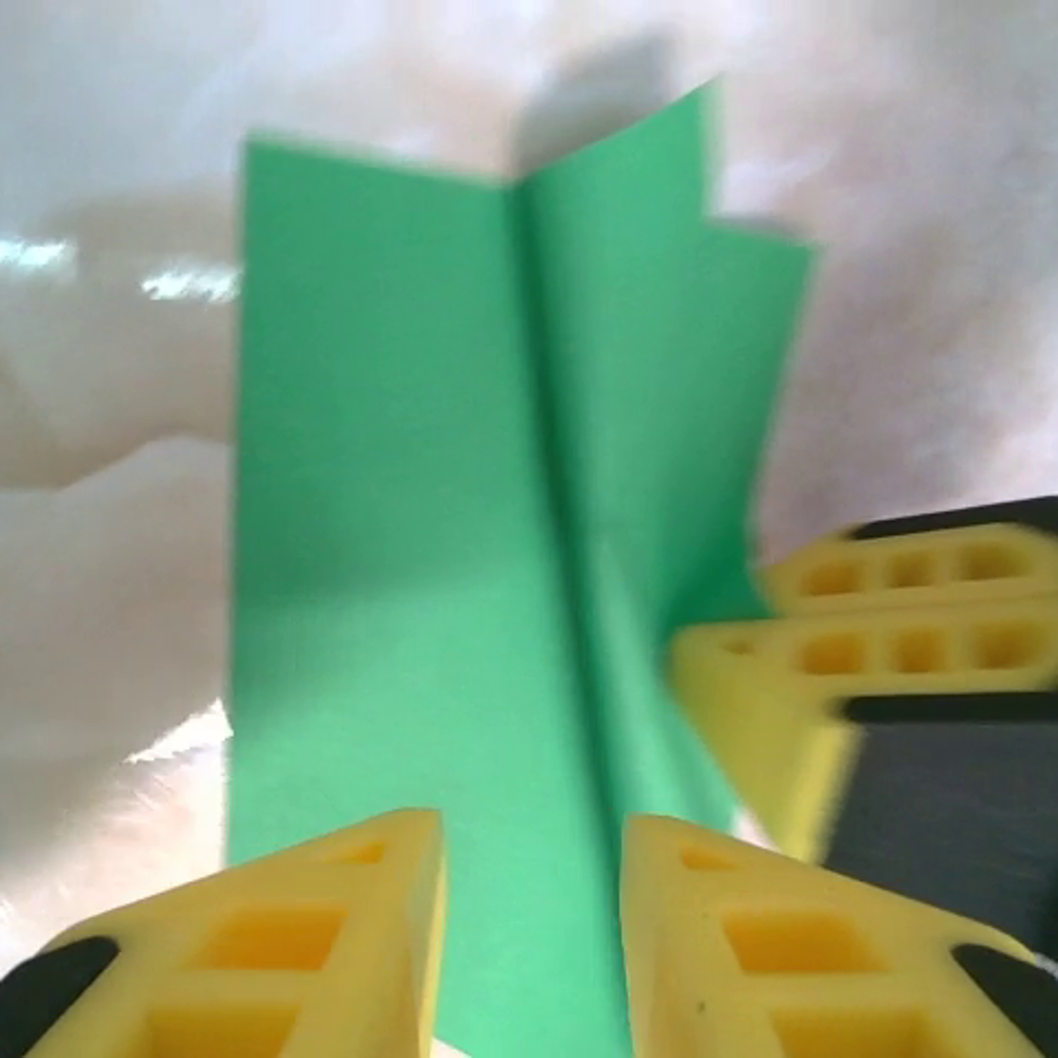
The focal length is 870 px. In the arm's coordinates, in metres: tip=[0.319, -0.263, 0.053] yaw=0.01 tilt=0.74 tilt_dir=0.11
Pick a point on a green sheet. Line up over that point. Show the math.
Green sheet: pixel (505, 386)
Going straight down, the gripper lands at: (371, 724)
Offset right in the picture ≈ 0.023 m
Offset up in the picture ≈ 0.043 m
Picture right, in the arm's axes = (cos(yaw), sin(yaw)) = (cos(0.01), sin(0.01)) = (1.000, 0.010)
Picture up, in the arm's axes = (-sin(yaw), cos(yaw)) = (-0.010, 1.000)
Move = offset right · picture right + offset up · picture up = 0.023 · (1.000, 0.010) + 0.043 · (-0.010, 1.000) = (0.023, 0.043) m
New position = tip + move = (0.319, -0.263) + (0.023, 0.043) = (0.342, -0.220) m
Length of the move = √(0.023² + 0.043²) = 0.049 m
Lined up to begin with (within 0.02 m)? 0.049 ≥ 0.02, so no
